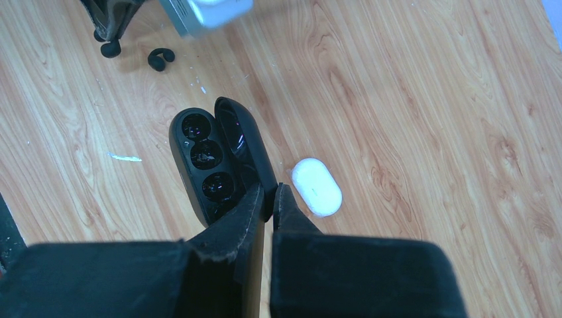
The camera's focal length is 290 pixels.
depth to the spot at pixel (67, 46) (centimeters) = 28.2
the spot at pixel (379, 178) distance to camera (centimeters) = 34.4
depth at the white pill-shaped plastic case at (317, 187) (centimeters) = 30.3
farther from lens, the spot at pixel (403, 213) or the open glossy black charging case at (205, 162) = spot at pixel (403, 213)
